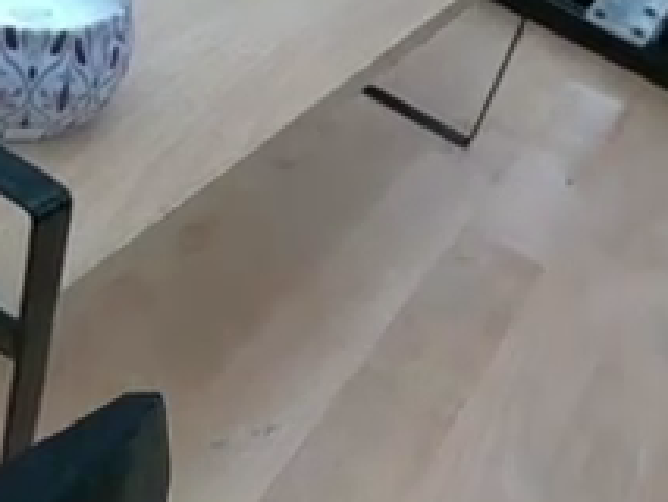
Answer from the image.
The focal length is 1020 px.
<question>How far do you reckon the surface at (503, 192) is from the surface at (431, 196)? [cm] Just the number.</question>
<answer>4.9</answer>
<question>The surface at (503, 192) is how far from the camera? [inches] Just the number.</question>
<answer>22.6</answer>
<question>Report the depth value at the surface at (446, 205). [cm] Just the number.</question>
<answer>55.0</answer>
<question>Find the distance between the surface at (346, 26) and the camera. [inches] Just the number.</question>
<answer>14.3</answer>
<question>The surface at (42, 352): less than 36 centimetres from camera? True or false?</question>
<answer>true</answer>
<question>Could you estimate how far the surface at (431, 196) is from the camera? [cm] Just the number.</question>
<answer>55.2</answer>
